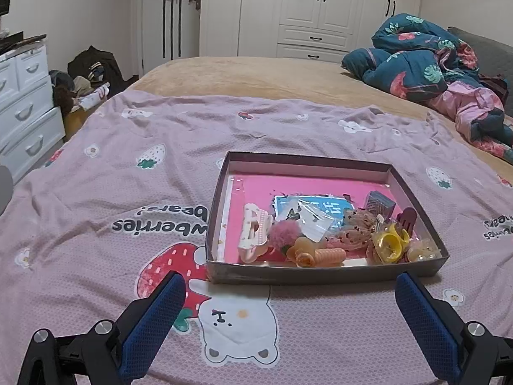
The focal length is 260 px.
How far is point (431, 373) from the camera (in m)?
0.20
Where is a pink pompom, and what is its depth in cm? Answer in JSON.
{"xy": [283, 233], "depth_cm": 27.9}
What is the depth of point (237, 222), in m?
0.35
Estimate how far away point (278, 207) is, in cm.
37.6
